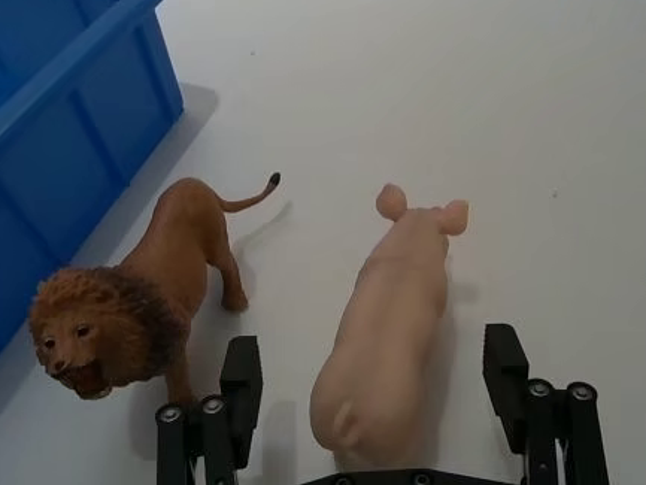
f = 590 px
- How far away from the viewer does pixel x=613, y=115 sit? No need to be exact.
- 27 centimeters.
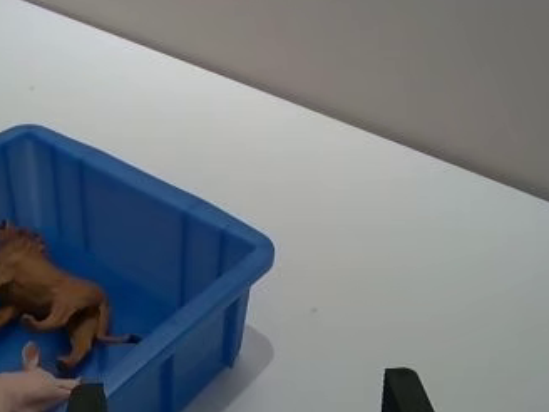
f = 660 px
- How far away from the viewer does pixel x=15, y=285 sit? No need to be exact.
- 33 centimeters.
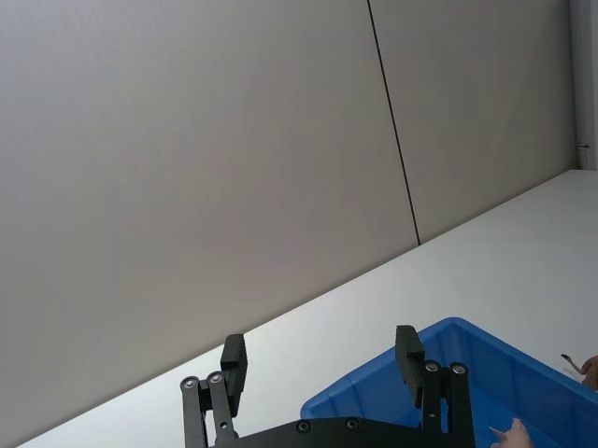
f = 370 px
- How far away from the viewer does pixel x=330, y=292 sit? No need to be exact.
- 61 centimeters.
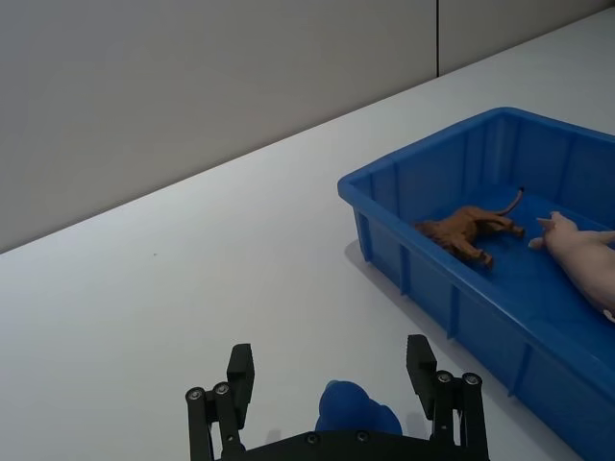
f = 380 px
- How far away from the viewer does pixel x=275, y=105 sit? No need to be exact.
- 52 centimeters.
